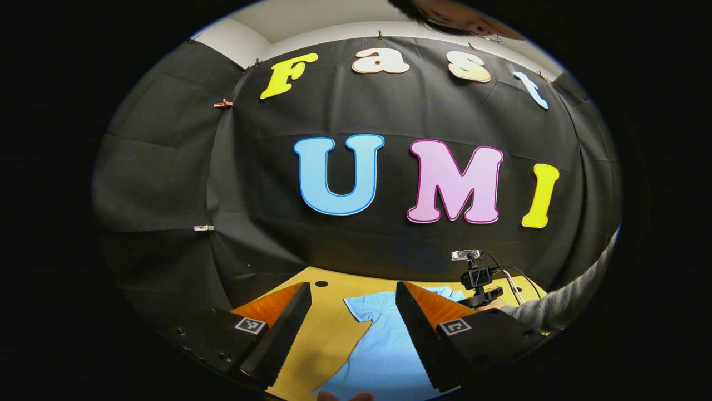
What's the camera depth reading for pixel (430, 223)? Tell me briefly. 58.3 centimeters from the camera.
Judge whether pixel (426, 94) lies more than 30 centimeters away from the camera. Yes
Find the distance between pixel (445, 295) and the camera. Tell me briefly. Around 54.4 centimeters.
